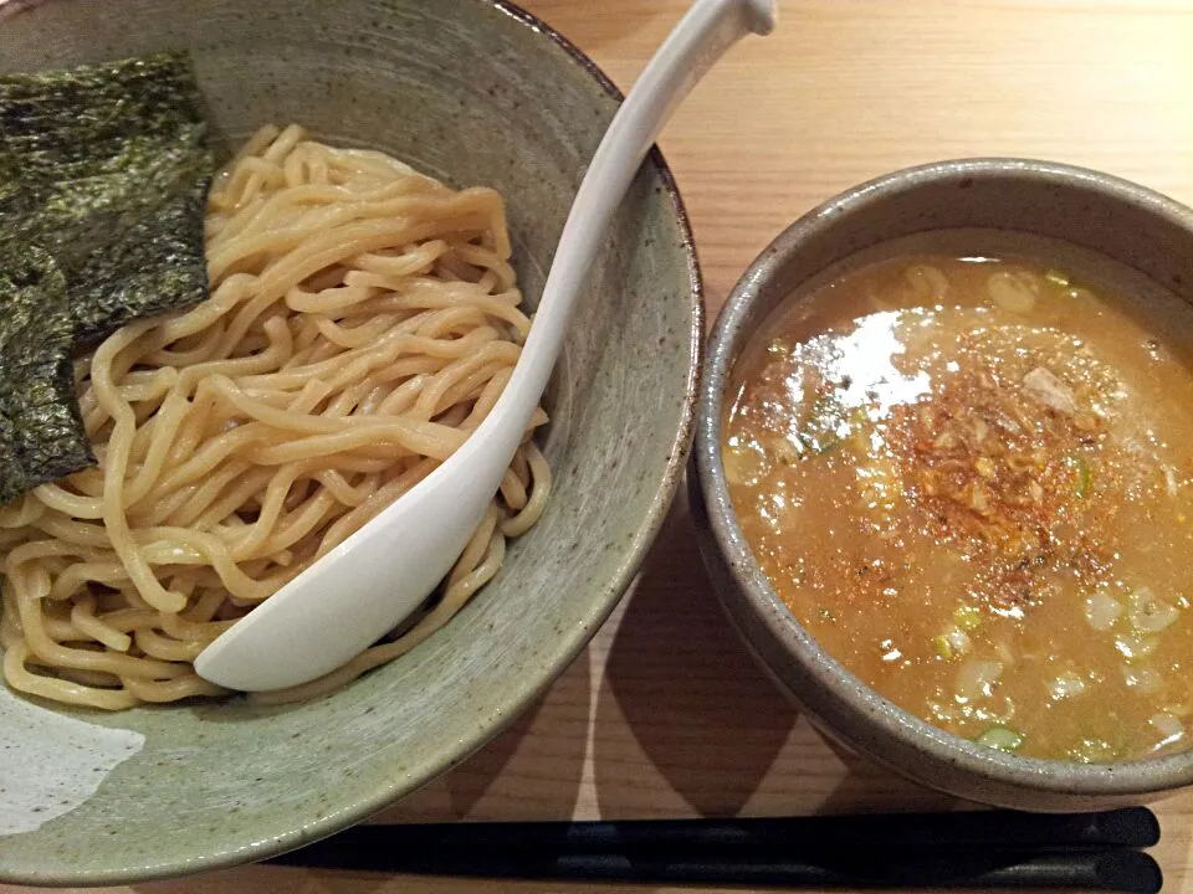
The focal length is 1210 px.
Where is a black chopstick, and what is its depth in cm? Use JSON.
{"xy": [784, 832], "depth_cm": 27.5}
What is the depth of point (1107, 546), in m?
0.272
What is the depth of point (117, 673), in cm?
27.5
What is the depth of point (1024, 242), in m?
0.301
